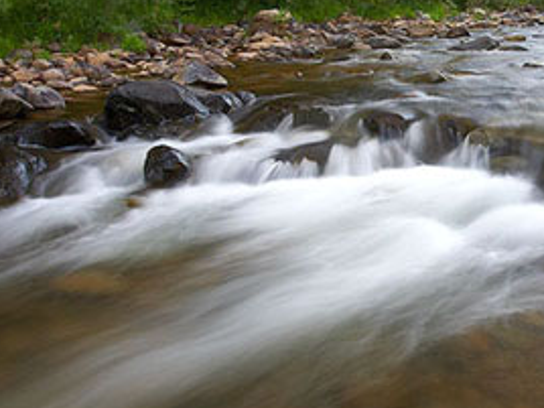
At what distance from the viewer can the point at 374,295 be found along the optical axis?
3799mm

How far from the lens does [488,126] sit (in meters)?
5.81

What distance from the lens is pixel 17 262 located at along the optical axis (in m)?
4.63

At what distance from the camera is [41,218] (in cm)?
528

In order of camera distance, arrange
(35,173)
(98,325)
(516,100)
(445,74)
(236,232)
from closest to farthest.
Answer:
(98,325) < (236,232) < (35,173) < (516,100) < (445,74)

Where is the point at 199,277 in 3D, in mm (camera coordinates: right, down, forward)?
(-417, 451, 4262)

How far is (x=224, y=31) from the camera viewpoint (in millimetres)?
13304

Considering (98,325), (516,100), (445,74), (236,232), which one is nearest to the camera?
(98,325)

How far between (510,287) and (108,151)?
13.9ft

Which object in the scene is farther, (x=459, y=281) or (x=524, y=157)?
(x=524, y=157)

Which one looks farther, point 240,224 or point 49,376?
point 240,224

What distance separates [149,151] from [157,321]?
8.33ft

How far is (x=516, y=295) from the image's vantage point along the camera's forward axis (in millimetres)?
3343

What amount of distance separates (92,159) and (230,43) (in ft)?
23.2

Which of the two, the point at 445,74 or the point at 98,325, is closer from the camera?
the point at 98,325

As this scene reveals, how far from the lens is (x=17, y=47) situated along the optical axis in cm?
1045

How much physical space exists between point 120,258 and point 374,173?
7.98ft

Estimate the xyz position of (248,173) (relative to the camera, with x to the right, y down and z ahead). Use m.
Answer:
(-0.17, -0.31, 5.90)

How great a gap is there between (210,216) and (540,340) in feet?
9.96

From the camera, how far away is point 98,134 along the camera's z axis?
6.64m

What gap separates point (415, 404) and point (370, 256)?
1836 mm

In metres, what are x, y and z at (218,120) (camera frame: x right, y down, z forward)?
(-0.56, -0.98, 7.09)

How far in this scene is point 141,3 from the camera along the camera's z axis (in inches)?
468
